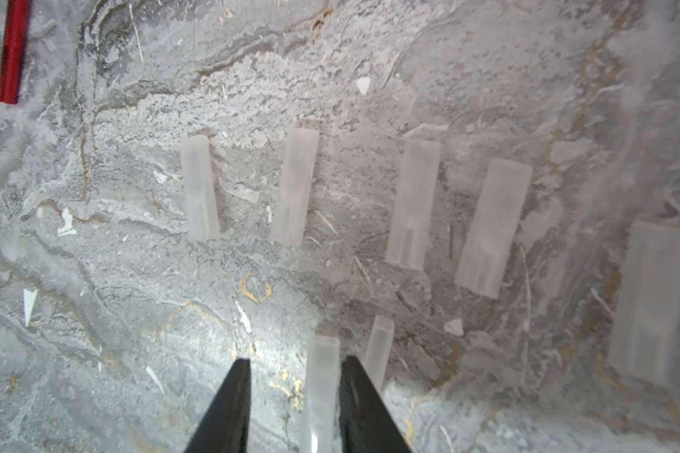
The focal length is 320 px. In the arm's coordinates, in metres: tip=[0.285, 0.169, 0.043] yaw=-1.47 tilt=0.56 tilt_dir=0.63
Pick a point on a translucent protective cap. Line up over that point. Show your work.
Translucent protective cap: at (322, 389)
Spot straight below the gripper: (326, 331)
Gap right in the picture ≈ -0.001 m
Gap up in the picture ≈ -0.022 m
Picture right, in the arm's axes = (cos(yaw), sin(yaw)) = (cos(-1.47), sin(-1.47)) = (0.101, -0.995)
Picture up, in the arm's axes = (-sin(yaw), cos(yaw)) = (0.995, 0.101)
Move = gap right * picture right + gap up * picture up = -0.001 * (0.101, -0.995) + (-0.022) * (0.995, 0.101) = (-0.022, -0.001) m
New position = tip + move = (0.285, 0.169) + (-0.022, -0.001) = (0.263, 0.168) m
Length of the move = sqrt((-0.022)^2 + (-0.001)^2) = 0.022 m
Lined up already (within 0.02 m)? 0.022 >= 0.02, so no
